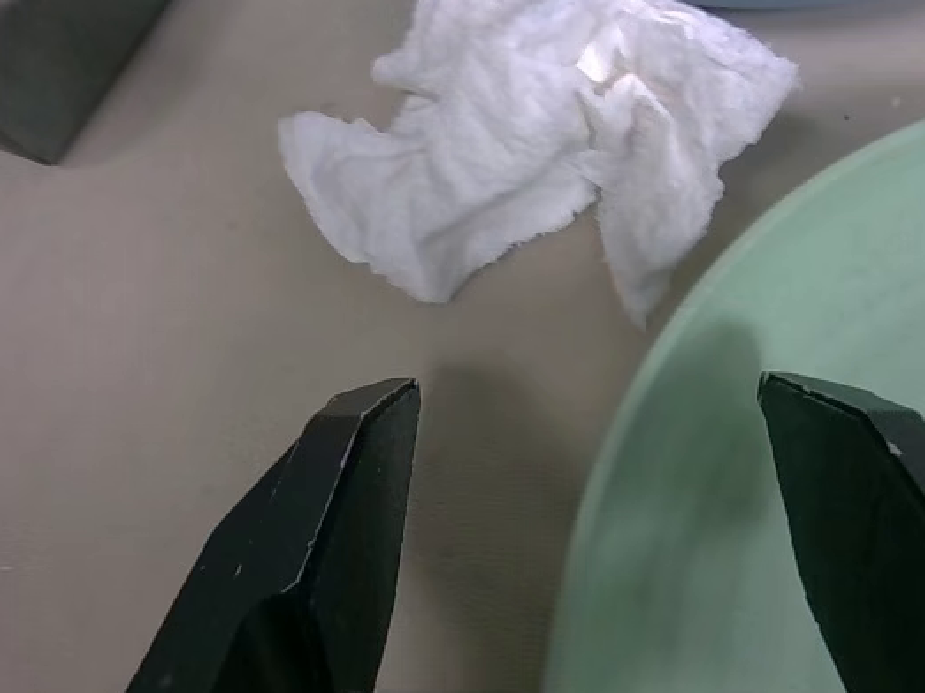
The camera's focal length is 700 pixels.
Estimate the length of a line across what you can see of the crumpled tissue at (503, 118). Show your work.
True size ≈ 6.0 cm
Opposite edges: (393, 51), (699, 239)
Size in the image = √((699 - 393)² + (239 - 51)²) = 359 px
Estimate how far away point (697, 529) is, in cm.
10.0
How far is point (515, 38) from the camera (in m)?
0.105
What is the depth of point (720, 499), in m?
0.102
